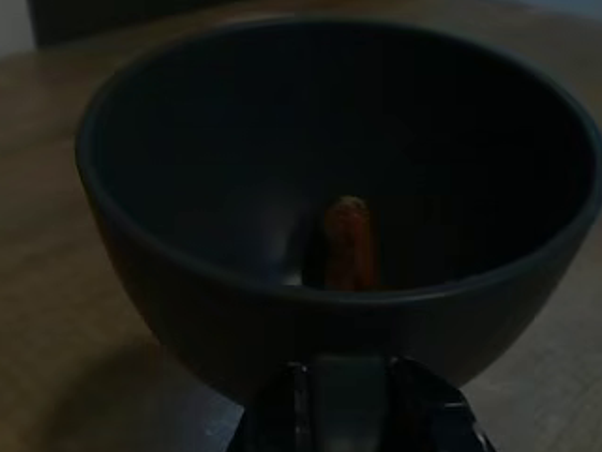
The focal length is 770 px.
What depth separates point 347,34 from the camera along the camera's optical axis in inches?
7.30

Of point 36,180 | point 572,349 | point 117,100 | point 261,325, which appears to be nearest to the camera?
point 261,325

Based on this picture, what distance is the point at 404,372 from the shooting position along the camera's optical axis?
0.327 feet

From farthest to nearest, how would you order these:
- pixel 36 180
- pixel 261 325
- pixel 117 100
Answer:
pixel 36 180 → pixel 117 100 → pixel 261 325

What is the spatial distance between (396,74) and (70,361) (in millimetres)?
173

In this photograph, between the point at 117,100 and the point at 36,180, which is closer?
the point at 117,100

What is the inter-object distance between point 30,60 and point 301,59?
1.541ft

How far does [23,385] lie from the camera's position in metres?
0.274

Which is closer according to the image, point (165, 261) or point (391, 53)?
point (165, 261)

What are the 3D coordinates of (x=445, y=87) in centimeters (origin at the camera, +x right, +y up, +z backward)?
(3.3, 3.1, -17.8)

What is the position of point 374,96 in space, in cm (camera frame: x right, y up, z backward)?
(1.8, 3.1, -18.8)

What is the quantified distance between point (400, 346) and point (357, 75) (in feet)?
0.304

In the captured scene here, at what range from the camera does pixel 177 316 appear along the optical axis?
0.120 m

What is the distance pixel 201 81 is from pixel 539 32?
1.810 ft

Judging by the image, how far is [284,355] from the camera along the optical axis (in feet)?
0.376

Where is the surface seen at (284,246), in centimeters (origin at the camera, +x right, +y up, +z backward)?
(-0.4, -0.6, -20.4)

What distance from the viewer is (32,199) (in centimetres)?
40.2

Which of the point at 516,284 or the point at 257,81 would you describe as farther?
the point at 257,81

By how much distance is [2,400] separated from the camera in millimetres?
267

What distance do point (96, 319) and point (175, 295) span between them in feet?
0.671

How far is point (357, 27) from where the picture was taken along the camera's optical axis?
0.185m

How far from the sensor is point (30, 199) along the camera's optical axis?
0.402 metres

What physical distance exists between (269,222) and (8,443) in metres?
0.125
